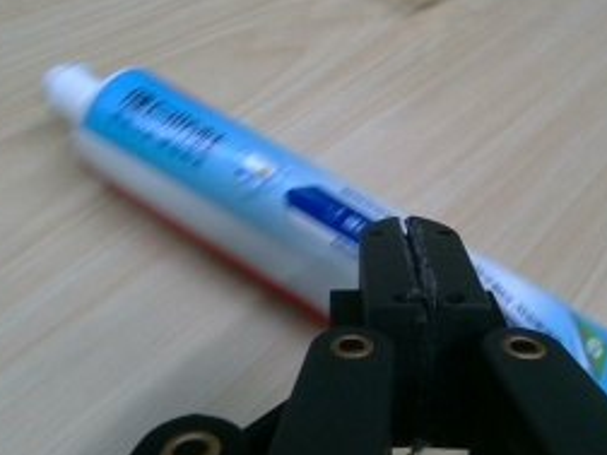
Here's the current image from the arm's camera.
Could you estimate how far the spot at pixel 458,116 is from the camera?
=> 21.8 cm.
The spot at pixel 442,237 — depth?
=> 9.6 cm.
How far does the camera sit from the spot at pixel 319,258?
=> 14.5 cm.
